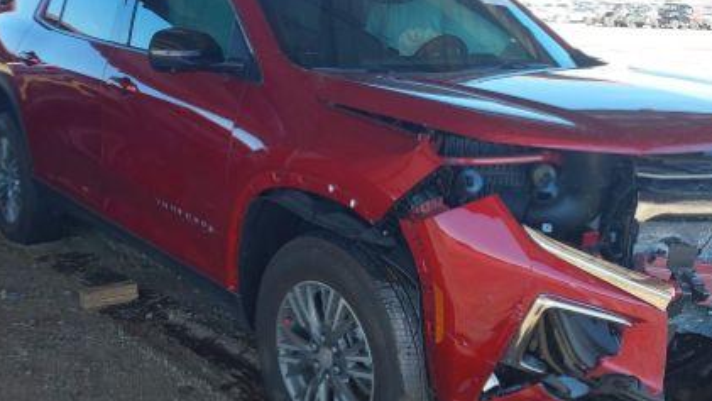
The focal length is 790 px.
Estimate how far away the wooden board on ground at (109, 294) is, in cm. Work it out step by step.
Endpoints: (79, 302), (139, 290)
True size ≈ 31.4 cm
Apparent size = √((139 - 79)² + (302 - 290)²) = 61 px
Distance = focal length · true size / apparent size = 790 · 31.4 / 61 = 406.7 cm
